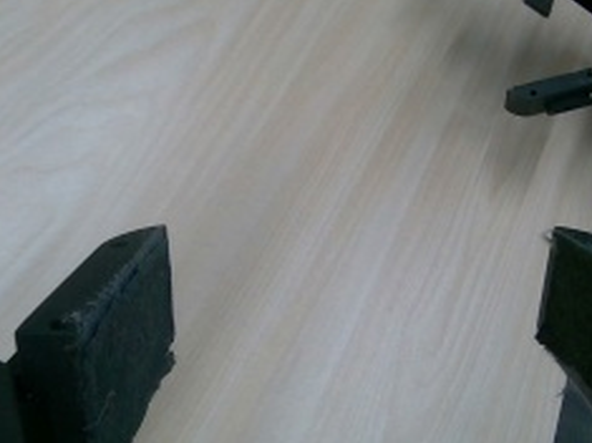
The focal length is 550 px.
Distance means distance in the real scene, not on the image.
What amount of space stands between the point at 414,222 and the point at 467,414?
0.090m

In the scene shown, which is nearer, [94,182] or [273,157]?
[94,182]

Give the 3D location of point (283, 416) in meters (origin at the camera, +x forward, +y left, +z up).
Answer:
(0.207, 0.005, -0.074)

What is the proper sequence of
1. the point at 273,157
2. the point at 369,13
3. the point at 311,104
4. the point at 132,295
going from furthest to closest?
the point at 369,13 > the point at 311,104 > the point at 273,157 > the point at 132,295

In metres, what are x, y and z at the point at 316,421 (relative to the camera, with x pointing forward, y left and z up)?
(0.210, -0.008, -0.077)

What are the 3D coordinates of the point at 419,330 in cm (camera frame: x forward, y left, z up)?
(24.1, -5.5, -4.9)

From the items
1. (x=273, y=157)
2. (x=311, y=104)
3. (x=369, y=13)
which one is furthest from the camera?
(x=369, y=13)

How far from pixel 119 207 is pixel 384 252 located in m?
0.117

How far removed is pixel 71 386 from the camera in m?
0.068

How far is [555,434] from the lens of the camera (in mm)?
248

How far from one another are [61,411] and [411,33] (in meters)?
0.305

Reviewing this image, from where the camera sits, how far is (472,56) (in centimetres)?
33.3

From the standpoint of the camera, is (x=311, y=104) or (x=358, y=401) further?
(x=311, y=104)

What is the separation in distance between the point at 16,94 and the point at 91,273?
6.98 inches

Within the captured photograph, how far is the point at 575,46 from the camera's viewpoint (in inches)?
14.68

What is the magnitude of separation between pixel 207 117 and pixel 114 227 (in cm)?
6.9

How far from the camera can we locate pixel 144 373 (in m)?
0.086

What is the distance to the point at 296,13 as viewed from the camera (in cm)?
29.8

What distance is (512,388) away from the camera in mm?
245

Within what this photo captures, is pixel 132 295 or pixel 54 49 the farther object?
pixel 54 49

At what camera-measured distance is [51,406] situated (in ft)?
0.224

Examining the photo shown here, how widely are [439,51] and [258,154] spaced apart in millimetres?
144

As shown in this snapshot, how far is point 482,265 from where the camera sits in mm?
268
